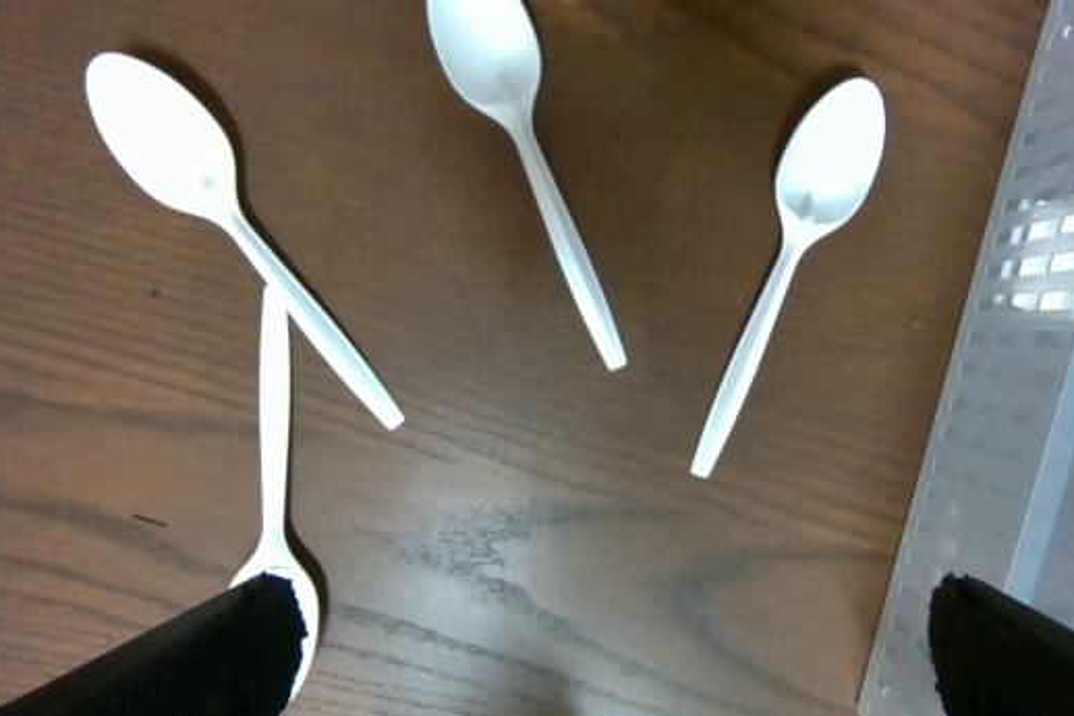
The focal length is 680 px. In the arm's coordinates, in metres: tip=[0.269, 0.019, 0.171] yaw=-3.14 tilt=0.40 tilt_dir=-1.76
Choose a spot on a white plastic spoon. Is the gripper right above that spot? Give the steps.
White plastic spoon: at (162, 135)
Where the gripper would land: (571, 429)
Offset right in the image ~ -0.154 m
Offset up in the image ~ 0.112 m
Image right, in the arm's axes = (cos(yaw), sin(yaw)) = (cos(-3.14), sin(-3.14)) = (-1.000, -0.002)
Image up, in the arm's axes = (-sin(yaw), cos(yaw)) = (0.002, -1.000)
Move = offset right * image right + offset up * image up = -0.154 * (-1.000, -0.002) + 0.112 * (0.002, -1.000) = (0.154, -0.112) m
Target = tip + move = (0.269, 0.019) + (0.154, -0.112) = (0.423, -0.093) m
Length of the move = sqrt(0.154**2 + (-0.112)**2) = 0.190 m
Lined up (within 0.02 m)? 0.190 >= 0.02, so no
